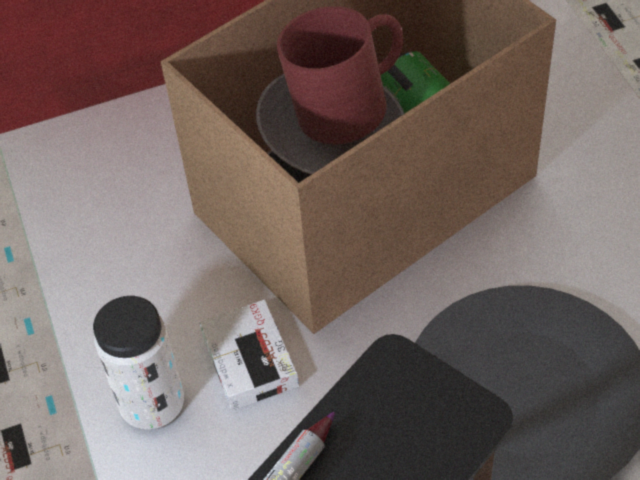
Next, the distance between the jar located at <138, 362> and the mug located at <343, 87>. Use meters.
roughly 0.301 metres
How far is the spot at <616, 257> from the plate located at <547, 379> in meters?
roughly 0.163 metres
What's the range from the camera to the mug located at <343, 87> in meters?
roughly 1.105 metres
Camera-to-plate located at <547, 379> range in meters?
roughly 1.150 metres
Is the spot at <504, 171> or is the jar located at <138, 362> the farther one from the camera?
the spot at <504, 171>
What's the 3D distance the spot at <311, 301> to the box located at <249, 354> in meters?
roughly 0.076 metres
